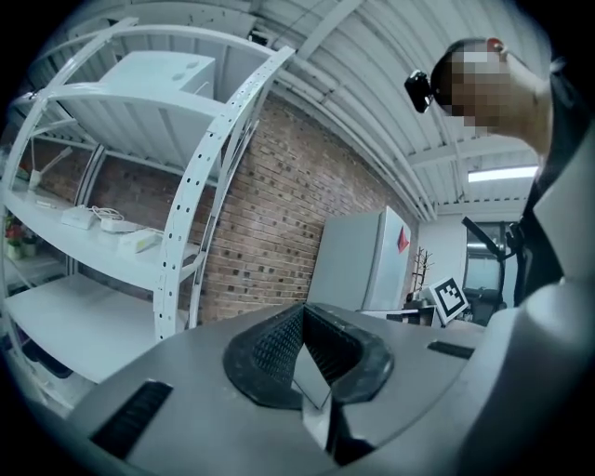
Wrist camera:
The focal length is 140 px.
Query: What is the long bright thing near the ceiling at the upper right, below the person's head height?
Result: A ceiling light.
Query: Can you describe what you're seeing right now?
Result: I see a room with a brick wall, white metal shelves on the left, a tall pale cabinet or fridge, and a person on the right, with my gripper in the foreground.
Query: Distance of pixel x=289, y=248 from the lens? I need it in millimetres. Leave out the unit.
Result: 1115
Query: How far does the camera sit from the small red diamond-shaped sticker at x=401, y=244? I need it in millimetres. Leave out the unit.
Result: 825
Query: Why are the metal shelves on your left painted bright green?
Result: They aren't green; they're white.
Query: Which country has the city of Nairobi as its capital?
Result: Nairobi is the capital of Kenya.
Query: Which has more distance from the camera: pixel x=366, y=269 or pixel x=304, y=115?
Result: pixel x=304, y=115
